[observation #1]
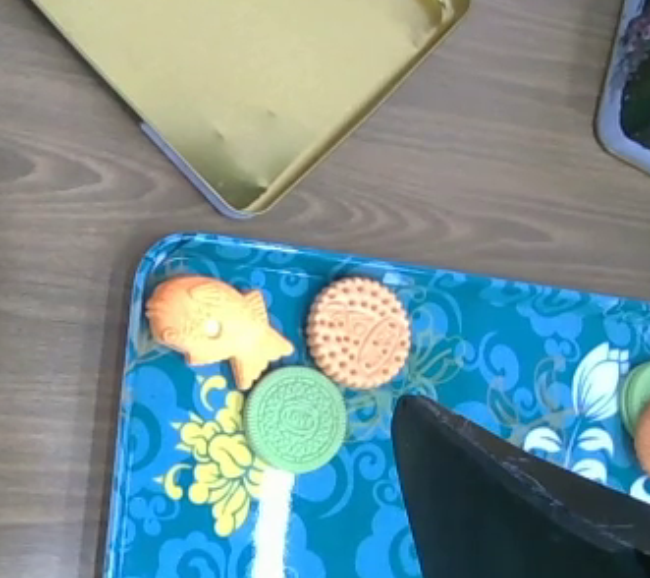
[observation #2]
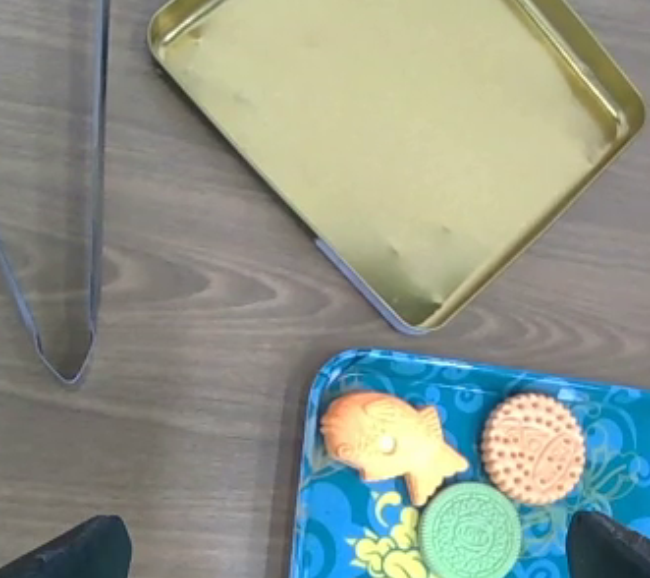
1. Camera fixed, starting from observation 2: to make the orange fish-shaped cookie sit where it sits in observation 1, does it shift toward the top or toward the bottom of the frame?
Toward the top.
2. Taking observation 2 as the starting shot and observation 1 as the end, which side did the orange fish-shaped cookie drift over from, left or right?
Right.
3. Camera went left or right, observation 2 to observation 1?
Right.
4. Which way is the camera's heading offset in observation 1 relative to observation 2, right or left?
Right.
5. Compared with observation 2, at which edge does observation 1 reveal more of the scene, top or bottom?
Bottom.
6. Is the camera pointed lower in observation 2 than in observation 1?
No.
